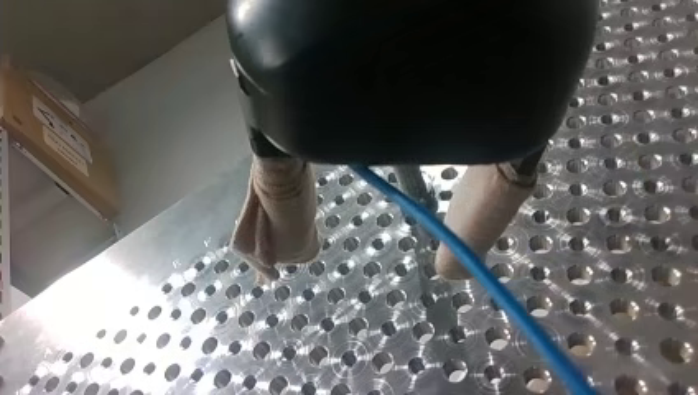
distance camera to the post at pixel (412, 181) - 23.0 centimetres
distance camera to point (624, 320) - 17.5 centimetres
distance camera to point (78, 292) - 28.9 centimetres
